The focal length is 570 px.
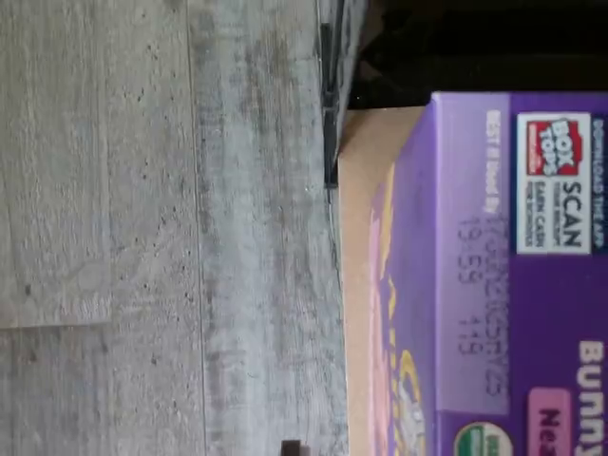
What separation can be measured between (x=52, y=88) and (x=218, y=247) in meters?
0.152

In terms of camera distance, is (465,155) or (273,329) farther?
(273,329)

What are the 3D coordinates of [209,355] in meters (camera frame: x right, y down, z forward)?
(-0.067, 0.076, 0.372)

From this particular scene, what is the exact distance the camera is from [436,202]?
4.14 inches

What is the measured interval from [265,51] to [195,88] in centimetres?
5.3

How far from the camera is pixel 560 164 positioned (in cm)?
10.2

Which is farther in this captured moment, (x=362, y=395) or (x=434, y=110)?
(x=362, y=395)

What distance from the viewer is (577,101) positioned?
0.104m

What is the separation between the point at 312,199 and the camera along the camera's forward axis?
38.0 centimetres

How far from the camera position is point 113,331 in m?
0.372

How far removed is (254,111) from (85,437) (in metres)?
0.237

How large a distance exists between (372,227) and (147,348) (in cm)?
18.7

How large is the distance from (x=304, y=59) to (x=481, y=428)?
0.326 meters

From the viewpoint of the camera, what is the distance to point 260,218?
1.243ft

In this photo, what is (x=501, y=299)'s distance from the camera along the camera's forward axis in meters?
0.102

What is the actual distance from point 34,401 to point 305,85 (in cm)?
27.0

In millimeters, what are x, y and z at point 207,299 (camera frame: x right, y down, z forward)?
(-68, 40, 375)

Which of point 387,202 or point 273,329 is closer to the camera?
point 387,202

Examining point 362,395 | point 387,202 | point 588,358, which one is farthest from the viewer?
point 362,395

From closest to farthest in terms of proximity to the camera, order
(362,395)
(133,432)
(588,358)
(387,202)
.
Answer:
1. (588,358)
2. (387,202)
3. (362,395)
4. (133,432)

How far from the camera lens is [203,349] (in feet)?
1.222

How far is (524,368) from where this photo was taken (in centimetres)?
10.1

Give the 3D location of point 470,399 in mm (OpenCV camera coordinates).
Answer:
(28, 28, 102)
